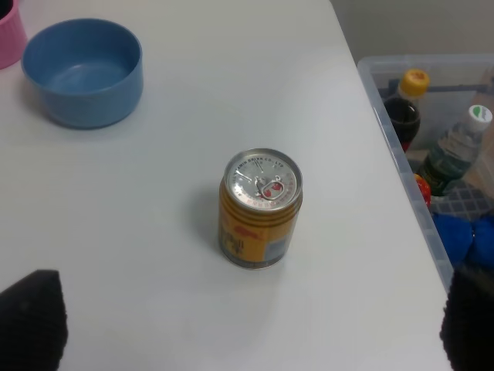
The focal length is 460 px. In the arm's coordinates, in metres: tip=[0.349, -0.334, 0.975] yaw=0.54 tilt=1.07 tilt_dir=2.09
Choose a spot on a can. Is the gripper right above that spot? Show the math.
Can: pixel (261, 182)
Spot straight below the gripper: below the picture
Error right in the picture ≈ 0.013 m
Error up in the picture ≈ 0.170 m
Picture right, in the arm's axes = (cos(yaw), sin(yaw)) = (cos(0.54), sin(0.54)) = (0.858, 0.514)
Picture up, in the arm's axes = (-sin(yaw), cos(yaw)) = (-0.514, 0.858)
Move = error right × picture right + error up × picture up = 0.013 × (0.858, 0.514) + 0.170 × (-0.514, 0.858) = (-0.076, 0.153) m
Goal = tip + move = (0.349, -0.334) + (-0.076, 0.153) = (0.273, -0.181) m
Distance to move = √((-0.076)² + 0.153²) = 0.171 m
Lined up (within 0.02 m)? 0.171 ≥ 0.02, so no
